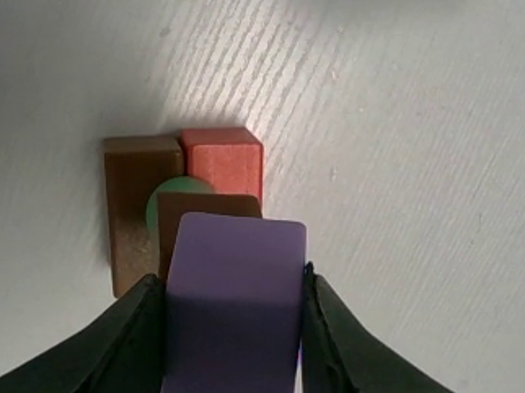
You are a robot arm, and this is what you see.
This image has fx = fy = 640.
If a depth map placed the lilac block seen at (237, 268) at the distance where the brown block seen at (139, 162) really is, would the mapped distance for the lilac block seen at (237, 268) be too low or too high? too high
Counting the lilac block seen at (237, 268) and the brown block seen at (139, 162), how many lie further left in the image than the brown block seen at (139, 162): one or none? none
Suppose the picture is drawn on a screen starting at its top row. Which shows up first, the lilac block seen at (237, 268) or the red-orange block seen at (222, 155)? the red-orange block
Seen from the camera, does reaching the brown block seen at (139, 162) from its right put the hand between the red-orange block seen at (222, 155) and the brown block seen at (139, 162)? yes
